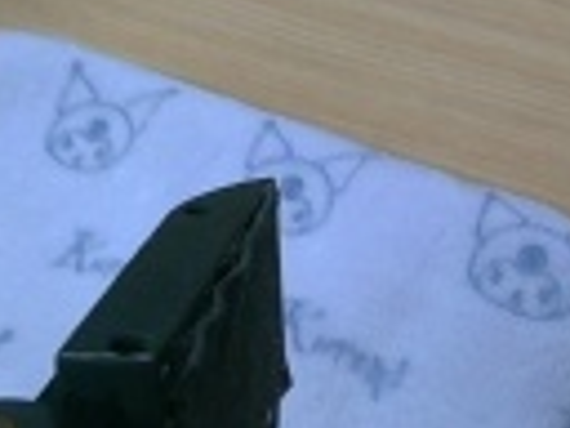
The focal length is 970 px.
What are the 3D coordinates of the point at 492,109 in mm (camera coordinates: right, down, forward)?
(51, -26, 231)

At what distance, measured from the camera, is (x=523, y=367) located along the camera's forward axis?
0.515ft

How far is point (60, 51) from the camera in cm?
23.3

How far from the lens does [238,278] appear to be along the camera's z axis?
0.087m

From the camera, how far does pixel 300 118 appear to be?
0.249 meters

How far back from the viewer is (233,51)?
10.67 inches

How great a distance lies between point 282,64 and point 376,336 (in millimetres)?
112

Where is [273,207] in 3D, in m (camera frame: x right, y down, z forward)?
(-0.001, -0.001, 0.099)

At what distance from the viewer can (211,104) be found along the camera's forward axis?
0.212 meters

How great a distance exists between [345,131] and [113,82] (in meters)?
0.056

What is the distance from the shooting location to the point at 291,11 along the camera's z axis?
0.275 m

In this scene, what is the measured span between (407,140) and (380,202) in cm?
5.3

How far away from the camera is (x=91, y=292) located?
0.197 m

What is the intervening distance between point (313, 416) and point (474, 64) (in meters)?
0.114

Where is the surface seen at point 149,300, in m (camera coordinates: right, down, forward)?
(-0.010, 0.007, 0.080)

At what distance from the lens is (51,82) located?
9.02 inches
